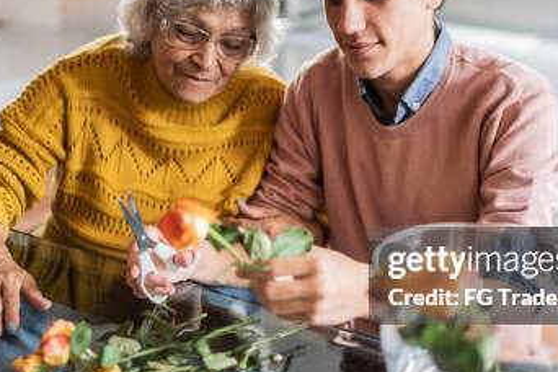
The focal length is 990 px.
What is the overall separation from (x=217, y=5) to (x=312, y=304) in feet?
1.78

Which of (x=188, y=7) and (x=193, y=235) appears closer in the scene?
(x=193, y=235)

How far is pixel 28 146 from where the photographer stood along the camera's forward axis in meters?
1.60

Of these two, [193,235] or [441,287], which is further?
[441,287]

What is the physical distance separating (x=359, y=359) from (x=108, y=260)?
470 millimetres

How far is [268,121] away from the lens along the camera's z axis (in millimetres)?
1660

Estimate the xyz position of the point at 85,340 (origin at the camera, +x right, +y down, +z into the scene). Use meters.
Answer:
(-0.22, 0.17, 1.11)

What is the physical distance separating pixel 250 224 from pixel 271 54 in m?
0.30

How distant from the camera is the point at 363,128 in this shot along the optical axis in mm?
1507

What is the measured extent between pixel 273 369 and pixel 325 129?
0.46 meters

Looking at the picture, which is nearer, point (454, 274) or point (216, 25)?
point (454, 274)

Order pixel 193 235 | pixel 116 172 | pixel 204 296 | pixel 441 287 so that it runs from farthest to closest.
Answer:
pixel 116 172 → pixel 204 296 → pixel 441 287 → pixel 193 235

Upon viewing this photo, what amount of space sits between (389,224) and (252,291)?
1.25 feet

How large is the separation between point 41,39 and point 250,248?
405 cm

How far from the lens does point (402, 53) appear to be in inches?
55.2

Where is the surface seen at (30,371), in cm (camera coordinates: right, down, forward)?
(-28, 20, 110)

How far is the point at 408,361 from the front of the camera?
959 millimetres

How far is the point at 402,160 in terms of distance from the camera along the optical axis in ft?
4.85

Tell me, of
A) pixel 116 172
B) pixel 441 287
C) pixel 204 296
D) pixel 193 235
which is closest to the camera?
pixel 193 235

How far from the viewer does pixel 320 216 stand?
166 cm

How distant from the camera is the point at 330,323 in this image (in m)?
1.23

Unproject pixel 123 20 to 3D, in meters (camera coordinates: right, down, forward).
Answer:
(-0.26, -0.28, 1.65)

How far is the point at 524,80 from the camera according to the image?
1418mm
